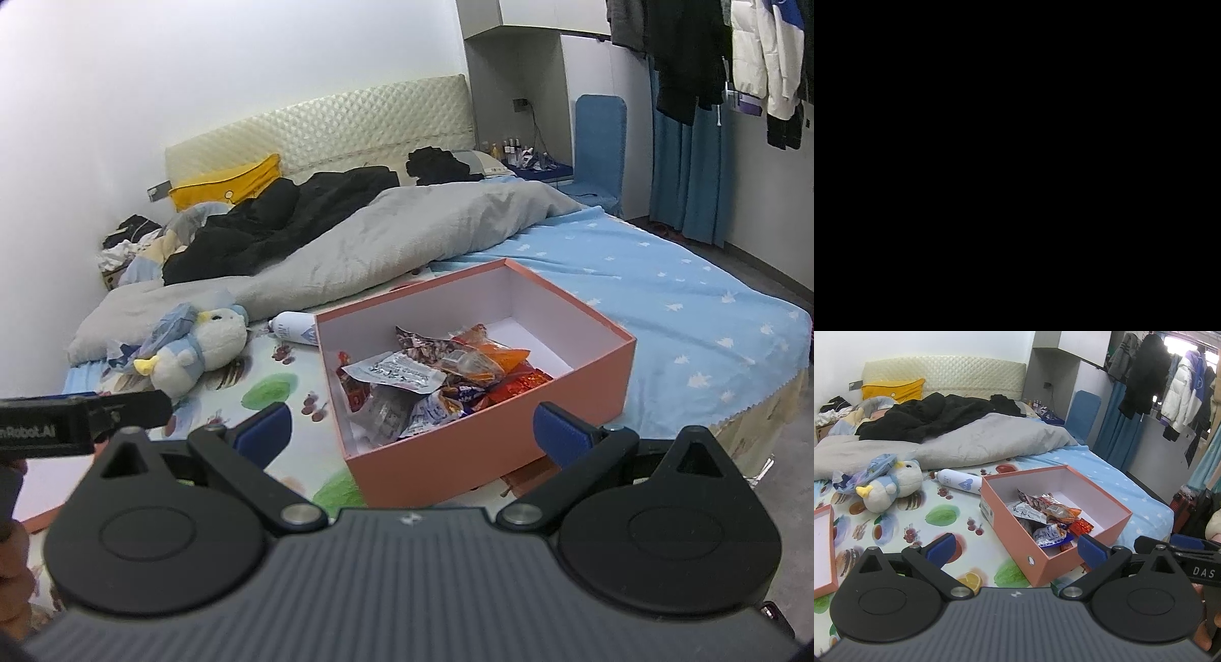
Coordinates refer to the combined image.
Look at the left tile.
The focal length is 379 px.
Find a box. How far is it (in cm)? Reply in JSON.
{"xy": [488, 438], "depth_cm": 35.1}
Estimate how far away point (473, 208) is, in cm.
90.7
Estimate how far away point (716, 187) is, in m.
1.60
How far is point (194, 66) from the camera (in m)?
1.53
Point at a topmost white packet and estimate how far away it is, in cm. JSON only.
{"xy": [397, 374], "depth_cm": 51.8}
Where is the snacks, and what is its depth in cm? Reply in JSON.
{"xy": [433, 377], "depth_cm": 51.7}
